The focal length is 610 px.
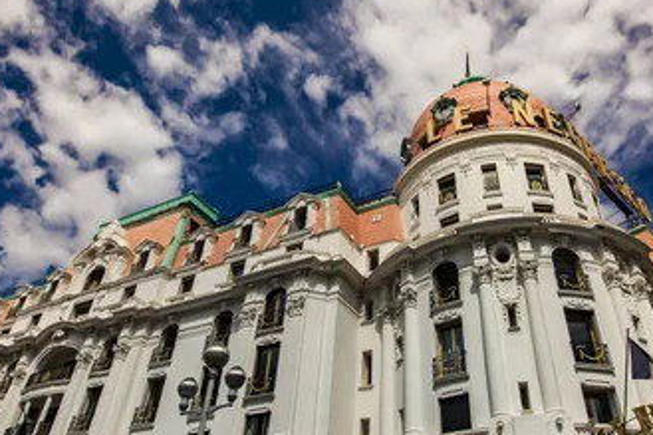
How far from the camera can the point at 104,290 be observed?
146ft

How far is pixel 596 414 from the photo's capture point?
26.4 m

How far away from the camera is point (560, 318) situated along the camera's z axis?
1110 inches

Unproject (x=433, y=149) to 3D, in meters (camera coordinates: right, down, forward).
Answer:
(6.62, -4.13, 36.71)

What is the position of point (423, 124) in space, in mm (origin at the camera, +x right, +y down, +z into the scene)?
(6764, -6431, 41329)

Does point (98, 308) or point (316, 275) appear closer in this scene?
point (316, 275)

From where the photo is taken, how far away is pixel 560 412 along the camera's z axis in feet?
82.4

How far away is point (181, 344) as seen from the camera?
125 feet

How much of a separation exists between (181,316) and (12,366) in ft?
53.3

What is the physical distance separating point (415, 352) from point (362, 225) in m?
11.7

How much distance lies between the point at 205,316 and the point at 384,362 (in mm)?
12011

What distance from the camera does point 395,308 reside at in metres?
33.4

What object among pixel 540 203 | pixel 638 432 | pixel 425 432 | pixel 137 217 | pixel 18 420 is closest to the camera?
pixel 638 432

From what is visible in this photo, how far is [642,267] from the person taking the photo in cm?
3270

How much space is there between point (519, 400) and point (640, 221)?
79.7ft

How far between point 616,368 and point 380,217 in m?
17.2

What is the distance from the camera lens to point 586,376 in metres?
26.8

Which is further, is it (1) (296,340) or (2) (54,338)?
(2) (54,338)

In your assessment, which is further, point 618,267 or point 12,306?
point 12,306

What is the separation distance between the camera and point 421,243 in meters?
32.4

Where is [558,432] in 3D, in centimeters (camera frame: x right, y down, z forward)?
(959, 885, 2456)

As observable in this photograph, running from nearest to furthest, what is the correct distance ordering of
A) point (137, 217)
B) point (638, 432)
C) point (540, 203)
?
point (638, 432)
point (540, 203)
point (137, 217)

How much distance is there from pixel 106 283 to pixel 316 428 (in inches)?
874
